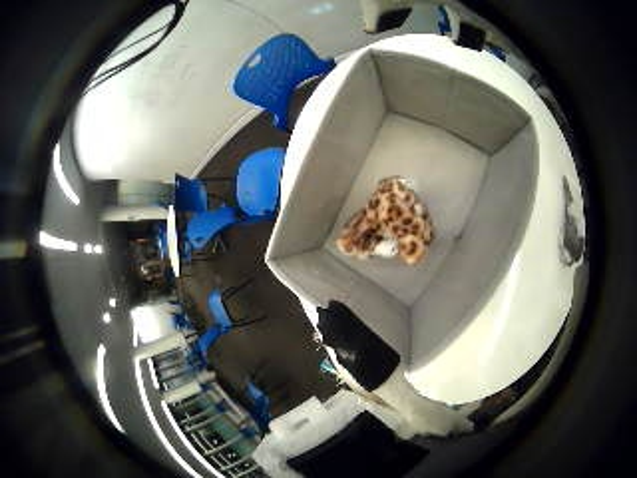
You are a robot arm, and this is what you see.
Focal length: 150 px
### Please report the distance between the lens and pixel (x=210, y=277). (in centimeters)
Estimated at 252.1 cm.

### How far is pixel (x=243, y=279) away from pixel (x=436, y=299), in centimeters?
It's about 213.4 cm.

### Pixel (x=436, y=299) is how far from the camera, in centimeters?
15.9 cm, roughly.

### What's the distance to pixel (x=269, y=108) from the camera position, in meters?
Pixel (x=269, y=108) sits about 0.599 m away.

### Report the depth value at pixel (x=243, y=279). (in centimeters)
Looks like 188.0 cm.

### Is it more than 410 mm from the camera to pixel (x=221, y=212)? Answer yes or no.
Yes

